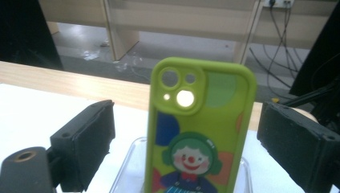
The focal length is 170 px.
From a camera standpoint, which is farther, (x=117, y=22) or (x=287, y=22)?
(x=117, y=22)

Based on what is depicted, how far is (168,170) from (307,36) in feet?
4.96

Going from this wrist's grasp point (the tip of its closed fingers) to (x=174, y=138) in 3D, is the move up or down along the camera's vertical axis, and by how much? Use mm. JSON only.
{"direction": "down", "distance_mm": 27}

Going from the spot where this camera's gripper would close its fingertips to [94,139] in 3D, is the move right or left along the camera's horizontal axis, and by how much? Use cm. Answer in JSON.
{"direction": "left", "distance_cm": 4.1}

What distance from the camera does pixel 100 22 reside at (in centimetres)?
153.5

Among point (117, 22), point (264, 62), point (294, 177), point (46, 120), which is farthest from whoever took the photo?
point (264, 62)

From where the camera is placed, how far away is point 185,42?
6.935 ft

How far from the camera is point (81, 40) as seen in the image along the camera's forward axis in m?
2.13

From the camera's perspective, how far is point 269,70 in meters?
1.68

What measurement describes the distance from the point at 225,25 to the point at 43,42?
4.281 feet

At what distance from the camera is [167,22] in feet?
4.64

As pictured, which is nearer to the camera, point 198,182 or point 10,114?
point 198,182

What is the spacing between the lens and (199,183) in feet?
0.48

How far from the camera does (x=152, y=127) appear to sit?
0.462 feet

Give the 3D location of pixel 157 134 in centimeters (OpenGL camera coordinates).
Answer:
(-1.0, -3.0, -14.2)

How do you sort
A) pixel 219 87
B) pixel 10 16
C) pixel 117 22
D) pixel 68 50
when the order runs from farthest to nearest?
pixel 68 50 > pixel 117 22 > pixel 10 16 > pixel 219 87

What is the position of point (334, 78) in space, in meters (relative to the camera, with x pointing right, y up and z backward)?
(0.913, 0.096, -0.960)

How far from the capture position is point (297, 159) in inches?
2.79

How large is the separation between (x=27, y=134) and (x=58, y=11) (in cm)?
173.1

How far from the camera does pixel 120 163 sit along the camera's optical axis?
0.717 ft

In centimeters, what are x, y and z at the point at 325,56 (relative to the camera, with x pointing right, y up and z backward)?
(86.7, 22.2, -96.2)

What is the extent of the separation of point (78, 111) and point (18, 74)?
24.1 centimetres

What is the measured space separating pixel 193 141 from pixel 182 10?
1373 millimetres

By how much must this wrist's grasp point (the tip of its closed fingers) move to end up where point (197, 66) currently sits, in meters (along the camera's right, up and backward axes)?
(0.011, 0.028, -0.010)

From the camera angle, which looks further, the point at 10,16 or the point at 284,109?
the point at 10,16

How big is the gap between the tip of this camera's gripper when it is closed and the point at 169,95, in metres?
0.02

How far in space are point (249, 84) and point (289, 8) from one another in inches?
53.55
